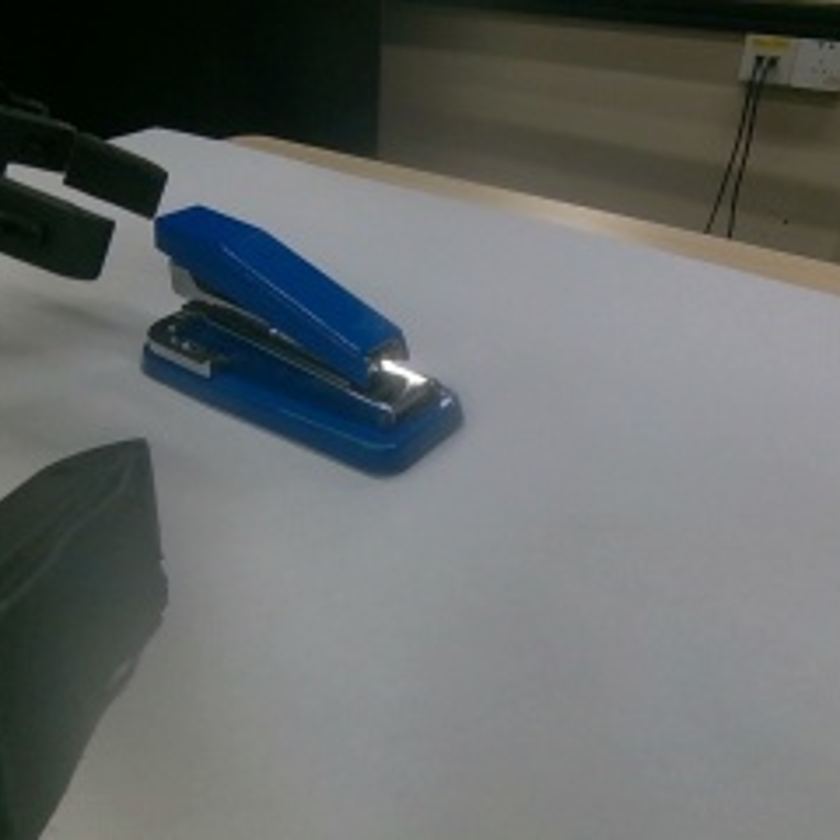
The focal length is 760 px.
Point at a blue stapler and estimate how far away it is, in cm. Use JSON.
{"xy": [274, 344], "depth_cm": 27.9}
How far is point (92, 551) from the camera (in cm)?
7.6
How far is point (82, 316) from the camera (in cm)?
35.1
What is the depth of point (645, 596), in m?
0.210
